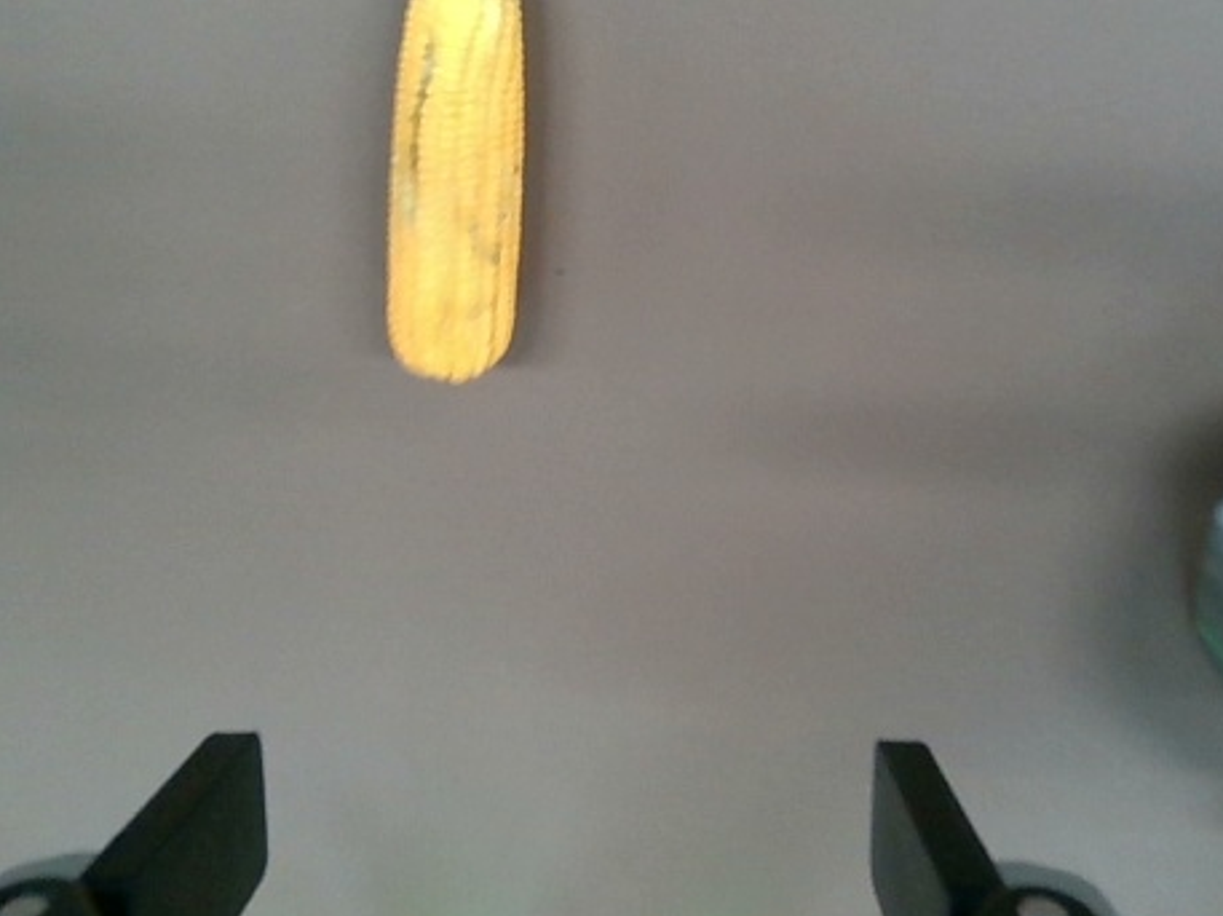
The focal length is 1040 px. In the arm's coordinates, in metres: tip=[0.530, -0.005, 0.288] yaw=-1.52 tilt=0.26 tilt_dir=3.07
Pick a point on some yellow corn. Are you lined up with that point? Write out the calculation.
Yellow corn: pixel (458, 140)
Spot straight below the gripper: (635, 277)
Error right in the image ~ -0.062 m
Error up in the image ~ 0.063 m
Image right, in the arm's axes = (cos(yaw), sin(yaw)) = (cos(-1.52), sin(-1.52)) = (0.051, -0.999)
Image up, in the arm's axes = (-sin(yaw), cos(yaw)) = (0.999, 0.051)
Move = error right * image right + error up * image up = -0.062 * (0.051, -0.999) + 0.063 * (0.999, 0.051) = (0.060, 0.065) m
Goal = tip + move = (0.530, -0.005) + (0.060, 0.065) = (0.590, 0.060) m
Distance to move = sqrt(0.060**2 + 0.065**2) = 0.088 m
Lined up (within 0.02 m)? 0.088 >= 0.02, so no
